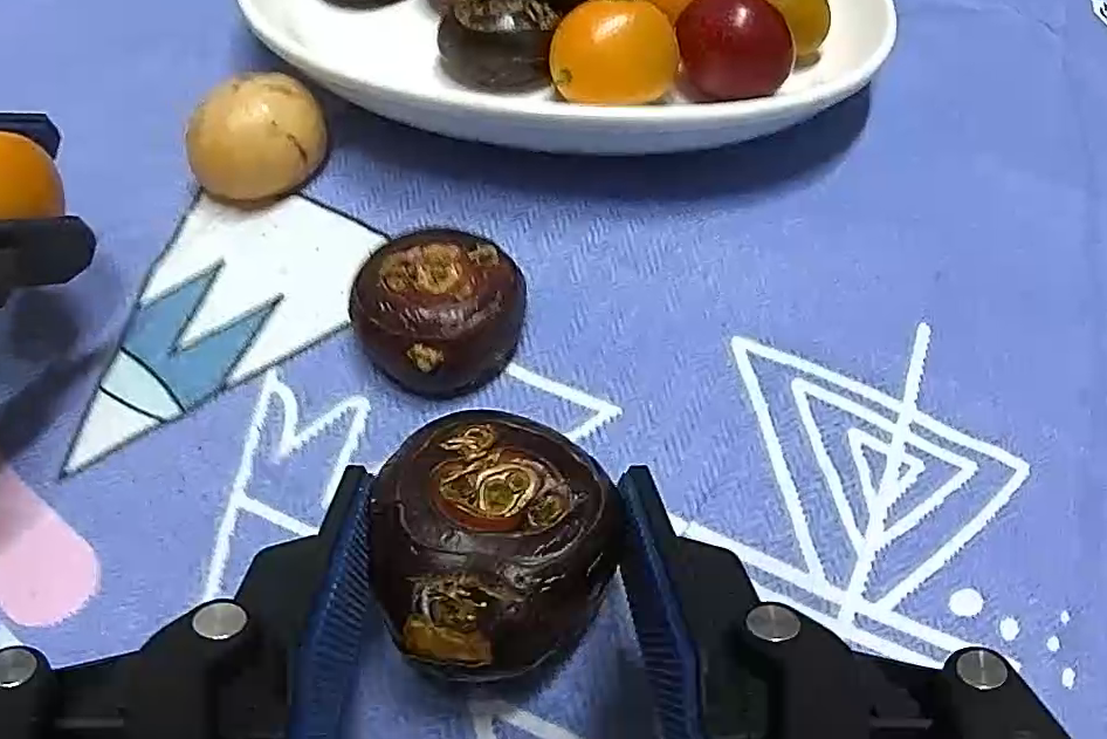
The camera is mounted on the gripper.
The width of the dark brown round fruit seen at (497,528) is 39 mm.
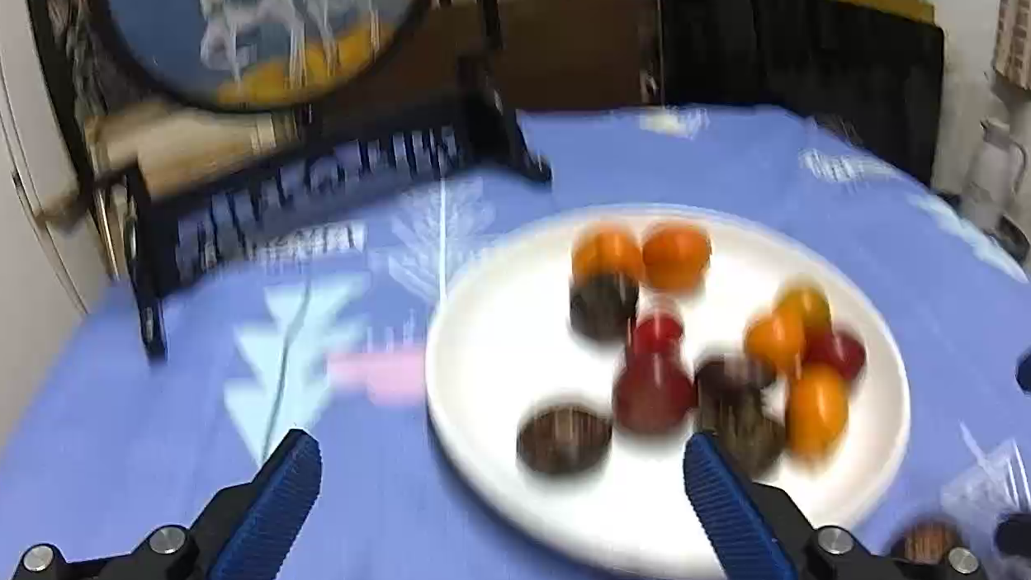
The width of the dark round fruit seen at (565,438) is 40 mm.
